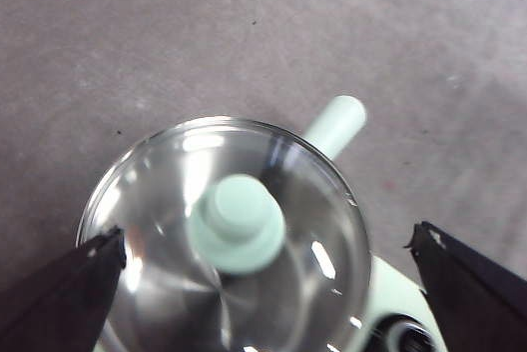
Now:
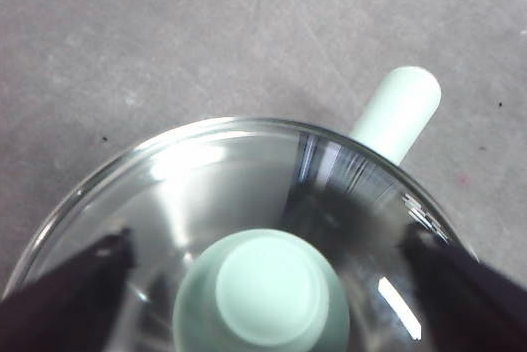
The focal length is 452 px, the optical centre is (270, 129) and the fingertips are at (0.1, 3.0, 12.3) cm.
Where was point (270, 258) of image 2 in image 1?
[244, 185]
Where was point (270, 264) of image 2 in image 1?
[244, 187]
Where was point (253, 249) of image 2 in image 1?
[235, 180]
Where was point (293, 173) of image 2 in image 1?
[265, 160]
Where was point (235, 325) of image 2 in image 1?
[223, 212]
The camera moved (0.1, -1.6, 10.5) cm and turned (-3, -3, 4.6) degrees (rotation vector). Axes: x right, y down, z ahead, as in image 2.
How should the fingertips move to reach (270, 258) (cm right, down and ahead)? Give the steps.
Same point in image 1: (244, 185)
Lens distortion: small
With the camera's turn undone = (244, 185) rotated by (3, 3, -4.6) degrees = (271, 162)
Disparity in y = 162 - 258 = -96 px
Pixels from centre = 162 - 129 = 33 px
Depth = (focal length * move down - pixels from centre * move ahead) / disparity = (452 * (-1.6) - 33 * 10.5) / (-96) = (-723.2 - 346.5) / (-96) = -1069.7 / (-96) = 11.1 cm
Right of the camera = (x - centre x) * depth / focal length = (270 - 270) * 11.1 / 452 = 0.0 cm
Down from the camera = (y - centre y) * depth / focal length = (258 - 129) * 11.1 / 452 = 3.2 cm
Offset = (right, down, depth) - fingertips = (0.0, 3.2, 11.1) - (0.1, 3.0, 12.3) = (-0.1, 0.2, -1.2) cm
If I closed now, would that point be between the fingertips? yes
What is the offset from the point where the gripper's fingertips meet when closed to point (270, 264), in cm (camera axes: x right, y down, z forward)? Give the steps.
Same point in image 1: (244, 187)
Lens distortion: small
With the camera's turn undone = (244, 187) rotated by (3, 3, -4.6) degrees = (272, 164)
Disparity in y = 164 - 264 = -100 px
Pixels from centre = 164 - 129 = 35 px
Depth = (focal length * move down - pixels from centre * move ahead) / disparity = (452 * (-1.6) - 35 * 10.5) / (-100) = (-723.2 - 367.5) / (-100) = -1090.7 / (-100) = 10.9 cm
Right of the camera = (x - centre x) * depth / focal length = (270 - 270) * 10.9 / 452 = 0.0 cm
Down from the camera = (y - centre y) * depth / focal length = (264 - 129) * 10.9 / 452 = 3.3 cm
Offset = (right, down, depth) - fingertips = (0.0, 3.3, 10.9) - (0.1, 3.0, 12.3) = (-0.1, 0.3, -1.4) cm
If I closed now, would that point be between the fingertips? yes
